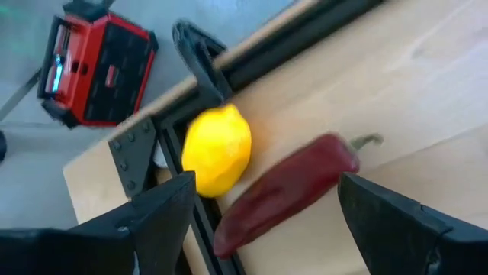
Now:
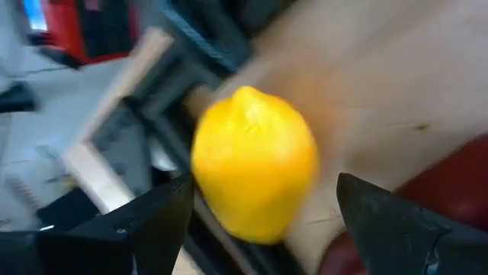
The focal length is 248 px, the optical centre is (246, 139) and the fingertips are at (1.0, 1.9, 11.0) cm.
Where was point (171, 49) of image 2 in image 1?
[194, 86]
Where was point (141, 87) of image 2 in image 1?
[166, 108]
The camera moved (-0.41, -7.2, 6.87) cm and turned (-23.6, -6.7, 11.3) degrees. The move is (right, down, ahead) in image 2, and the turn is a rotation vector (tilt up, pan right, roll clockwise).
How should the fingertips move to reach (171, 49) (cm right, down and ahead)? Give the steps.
Same point in image 1: (194, 86)
Lens distortion: small
Without the rotation = (194, 86) rotated by (23.6, 6.7, -11.3) degrees = (195, -24)
Disparity in y = -24 - 49 = -73 px
Pixels from centre = -24 - 139 = -163 px
Depth = (focal length · move down - pixels from centre · move ahead) / disparity = (248 · (-7.2) - (-163) · 6.87) / (-73) = (-1785.6 - (-1119.81)) / (-73) = -665.79 / (-73) = 9.1 cm
Right of the camera = (x - centre x) · depth / focal length = (171 - 246) · 9.1 / 248 = -2.8 cm
Down from the camera = (y - centre y) · depth / focal length = (49 - 139) · 9.1 / 248 = -3.3 cm
From the fingertips = (right, down, depth) - fingertips = (-2.8, -3.3, 9.1) - (1.0, 1.9, 11.0) = (-3.8, -5.2, -1.9) cm
Between the fingers? no
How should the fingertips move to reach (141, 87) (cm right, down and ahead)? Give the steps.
Same point in image 1: (166, 108)
Lens distortion: small
Without the rotation = (166, 108) rotated by (23.6, 6.7, -11.3) degrees = (173, 12)
Disparity in y = 12 - 87 = -75 px
Pixels from centre = 12 - 139 = -127 px
Depth = (focal length · move down - pixels from centre · move ahead) / disparity = (248 · (-7.2) - (-127) · 6.87) / (-75) = (-1785.6 - (-872.49)) / (-75) = -913.11 / (-75) = 12.2 cm
Right of the camera = (x - centre x) · depth / focal length = (141 - 246) · 12.2 / 248 = -5.2 cm
Down from the camera = (y - centre y) · depth / focal length = (87 - 139) · 12.2 / 248 = -2.6 cm
From the fingertips = (right, down, depth) - fingertips = (-5.2, -2.6, 12.2) - (1.0, 1.9, 11.0) = (-6.2, -4.5, 1.2) cm
Between the fingers? no
